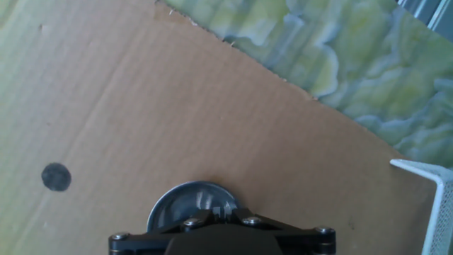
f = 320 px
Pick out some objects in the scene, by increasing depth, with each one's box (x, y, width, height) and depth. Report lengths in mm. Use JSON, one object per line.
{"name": "black round disc", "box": [41, 163, 30, 28], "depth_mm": 238}
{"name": "metal bowl", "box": [147, 181, 94, 51], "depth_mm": 248}

